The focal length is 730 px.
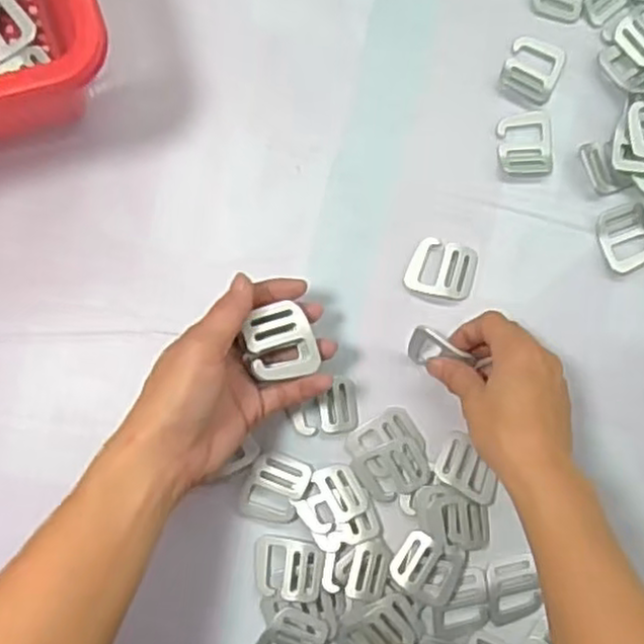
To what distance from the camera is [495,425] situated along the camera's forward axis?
0.403m

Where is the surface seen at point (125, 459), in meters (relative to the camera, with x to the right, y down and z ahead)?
(-0.096, 0.068, 0.361)

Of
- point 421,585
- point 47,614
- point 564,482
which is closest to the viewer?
point 47,614

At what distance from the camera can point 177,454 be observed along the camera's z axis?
1.225ft

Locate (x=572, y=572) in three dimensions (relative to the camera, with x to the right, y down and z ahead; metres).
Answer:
(0.125, 0.125, 0.348)

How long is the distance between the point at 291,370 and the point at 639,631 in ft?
0.756

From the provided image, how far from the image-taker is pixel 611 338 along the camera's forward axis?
521 mm

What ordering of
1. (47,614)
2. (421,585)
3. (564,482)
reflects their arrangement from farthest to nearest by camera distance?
(421,585) → (564,482) → (47,614)

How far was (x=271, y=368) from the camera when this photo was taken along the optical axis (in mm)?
431

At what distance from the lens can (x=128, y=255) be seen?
0.492m

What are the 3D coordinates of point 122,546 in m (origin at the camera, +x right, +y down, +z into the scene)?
(-0.095, 0.107, 0.347)

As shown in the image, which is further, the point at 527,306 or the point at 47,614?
the point at 527,306

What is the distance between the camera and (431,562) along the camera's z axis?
47.8cm

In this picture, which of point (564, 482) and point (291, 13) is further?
point (291, 13)

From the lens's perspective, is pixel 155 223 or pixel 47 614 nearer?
pixel 47 614

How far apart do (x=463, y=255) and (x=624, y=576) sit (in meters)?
0.238

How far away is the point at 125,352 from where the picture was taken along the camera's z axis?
19.10 inches

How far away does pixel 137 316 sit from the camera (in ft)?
1.604

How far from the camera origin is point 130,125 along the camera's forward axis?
49.9cm

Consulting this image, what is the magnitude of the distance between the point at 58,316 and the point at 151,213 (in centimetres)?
9.0

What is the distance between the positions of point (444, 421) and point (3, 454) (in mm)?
288

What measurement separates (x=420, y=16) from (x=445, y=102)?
63 mm

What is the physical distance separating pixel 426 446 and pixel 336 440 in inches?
2.45
